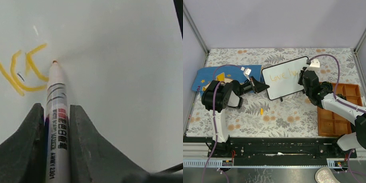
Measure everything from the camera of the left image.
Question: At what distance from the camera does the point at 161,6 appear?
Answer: Around 208mm

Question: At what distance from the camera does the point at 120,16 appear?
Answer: Around 207mm

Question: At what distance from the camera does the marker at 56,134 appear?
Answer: Around 122mm

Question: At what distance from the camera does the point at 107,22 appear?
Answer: Around 208mm

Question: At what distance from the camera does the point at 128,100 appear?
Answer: Around 244mm

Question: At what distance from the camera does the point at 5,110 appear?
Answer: Around 226mm

